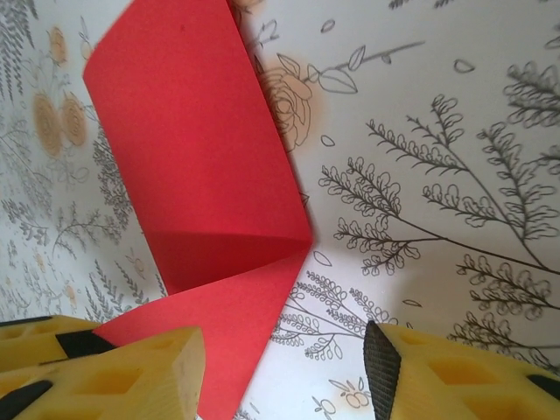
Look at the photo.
The camera is separated from pixel (423, 99) by 0.080 m.
The camera is separated from the paper at (201, 175) by 0.131 m.
The camera is separated from pixel (151, 286) by 0.183 m.
The camera is separated from pixel (44, 323) by 0.156 m.
The camera is separated from pixel (201, 177) by 0.131 m.
